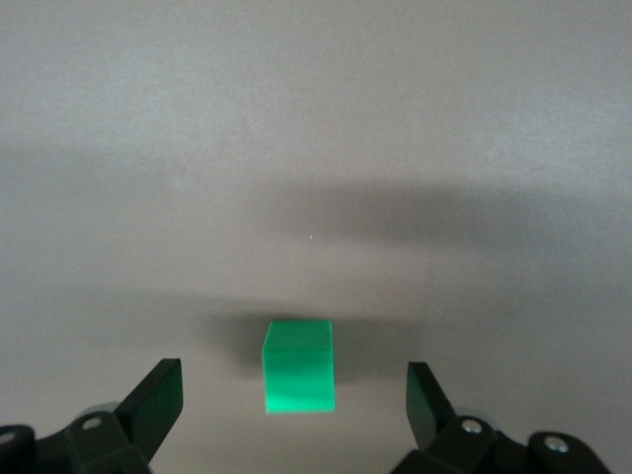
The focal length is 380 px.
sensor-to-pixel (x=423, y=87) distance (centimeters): 18.4
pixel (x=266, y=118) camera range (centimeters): 18.9
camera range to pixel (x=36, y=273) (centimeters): 20.7
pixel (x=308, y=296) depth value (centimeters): 20.5
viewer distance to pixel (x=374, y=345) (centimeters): 20.9
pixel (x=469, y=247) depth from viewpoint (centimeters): 19.7
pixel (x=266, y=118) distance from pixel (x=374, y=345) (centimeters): 13.2
